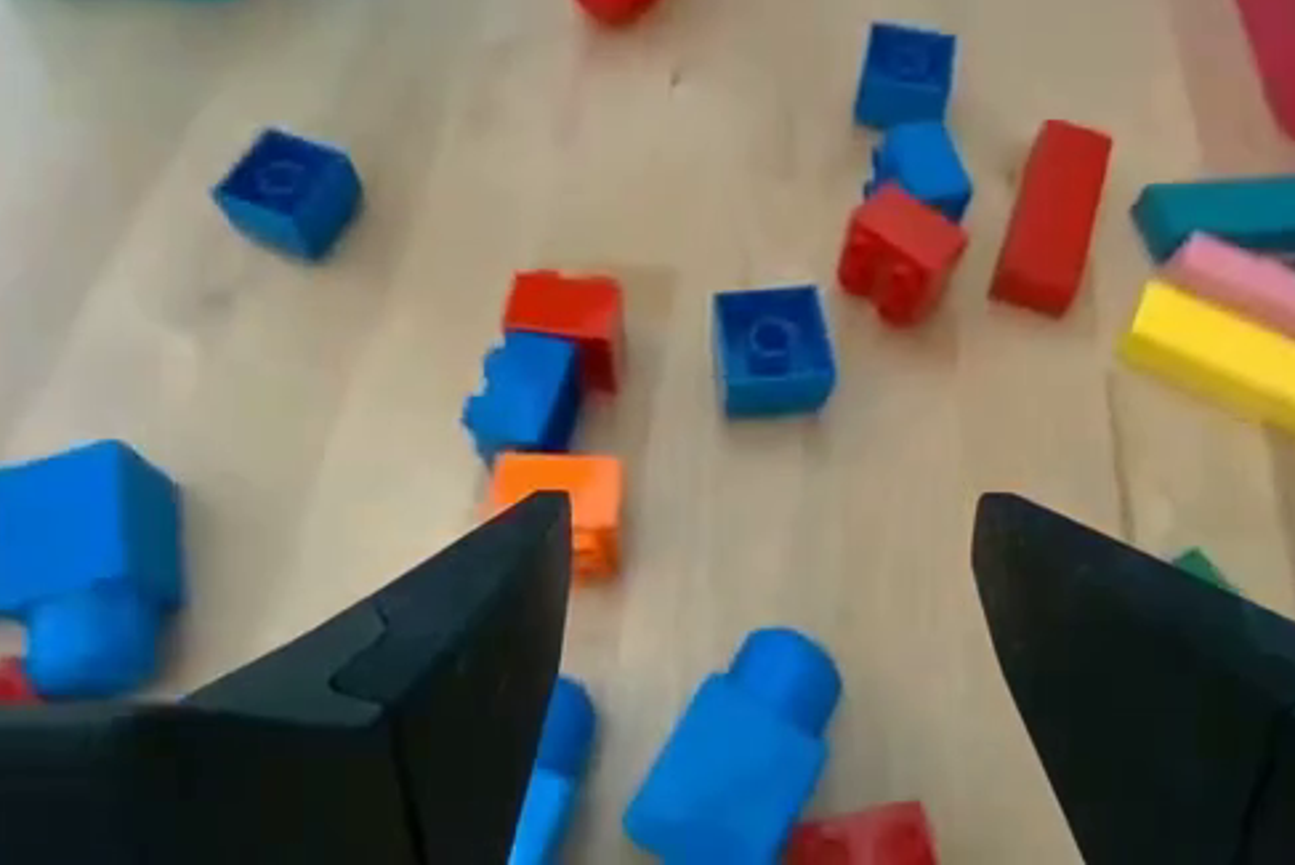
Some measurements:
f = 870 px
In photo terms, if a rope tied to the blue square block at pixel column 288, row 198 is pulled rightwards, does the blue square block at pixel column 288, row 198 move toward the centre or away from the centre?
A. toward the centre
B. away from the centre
A
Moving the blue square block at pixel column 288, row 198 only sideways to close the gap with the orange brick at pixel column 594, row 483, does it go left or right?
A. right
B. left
A
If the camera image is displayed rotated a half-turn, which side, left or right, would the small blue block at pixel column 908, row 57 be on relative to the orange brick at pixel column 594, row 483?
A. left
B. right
A
